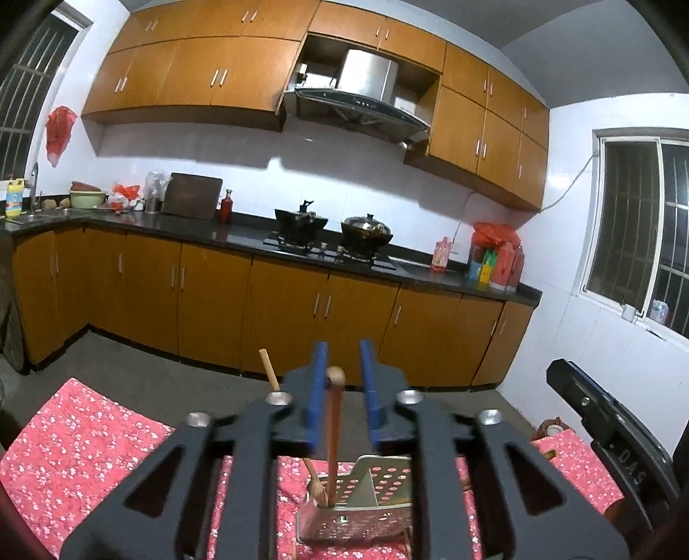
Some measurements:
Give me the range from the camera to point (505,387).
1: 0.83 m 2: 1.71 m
2: 1.71 m
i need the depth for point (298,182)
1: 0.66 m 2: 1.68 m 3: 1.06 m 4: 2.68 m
2: 1.68 m
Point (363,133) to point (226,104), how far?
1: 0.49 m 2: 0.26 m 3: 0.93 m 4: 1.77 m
3: 0.93 m
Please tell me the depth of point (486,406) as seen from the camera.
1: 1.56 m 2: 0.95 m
1: 1.56 m
